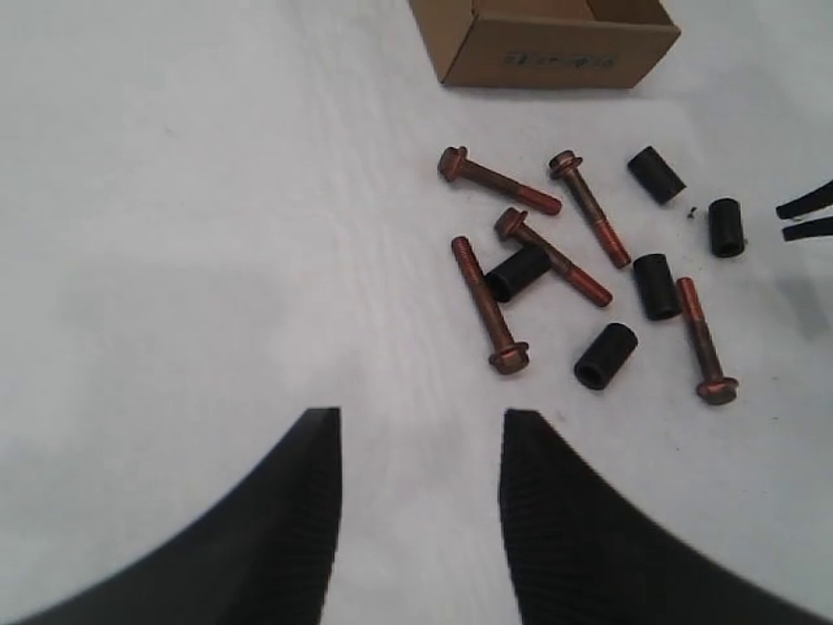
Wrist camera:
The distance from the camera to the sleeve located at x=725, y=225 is 39.9 cm.
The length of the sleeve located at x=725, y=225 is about 3.6 cm.
